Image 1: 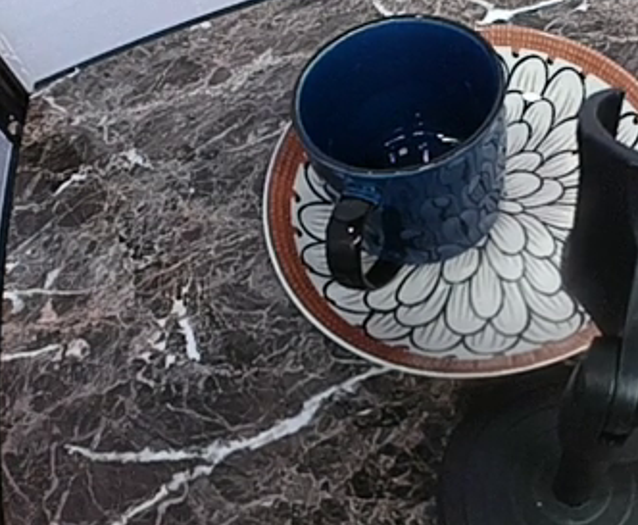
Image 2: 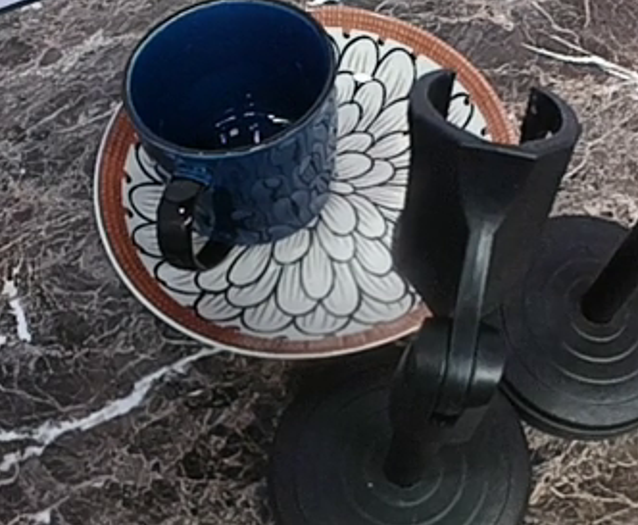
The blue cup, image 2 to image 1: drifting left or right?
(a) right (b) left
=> a
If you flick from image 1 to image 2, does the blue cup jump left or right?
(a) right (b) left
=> b
